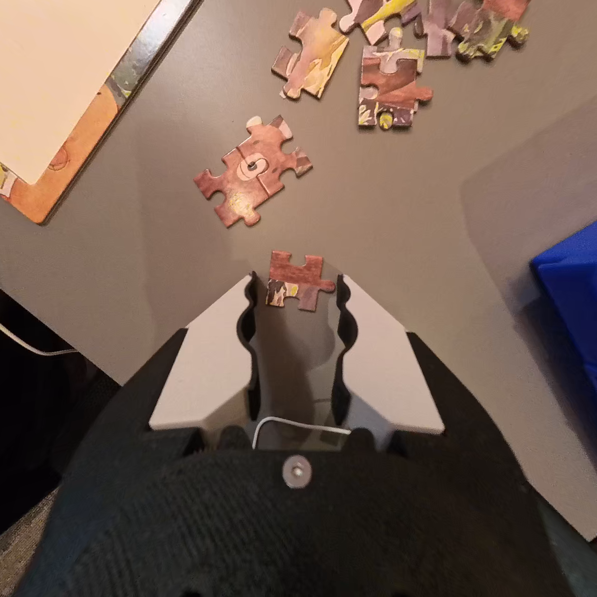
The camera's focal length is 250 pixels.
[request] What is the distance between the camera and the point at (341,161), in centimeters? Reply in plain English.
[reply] The point at (341,161) is at a depth of 14.8 cm.
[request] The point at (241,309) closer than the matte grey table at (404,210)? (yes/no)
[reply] Yes
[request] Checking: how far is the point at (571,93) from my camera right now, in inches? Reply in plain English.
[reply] Along the camera's viewing axis, the point at (571,93) is 5.6 in out.
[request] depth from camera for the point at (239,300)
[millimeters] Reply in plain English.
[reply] Looking through the camera, the point at (239,300) is about 107 mm away.
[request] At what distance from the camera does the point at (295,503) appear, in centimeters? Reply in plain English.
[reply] The distance from the camera to the point at (295,503) is 4.5 cm.
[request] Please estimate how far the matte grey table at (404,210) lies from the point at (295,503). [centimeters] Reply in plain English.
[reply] The vector from the matte grey table at (404,210) to the point at (295,503) has a length of 15.3 cm.
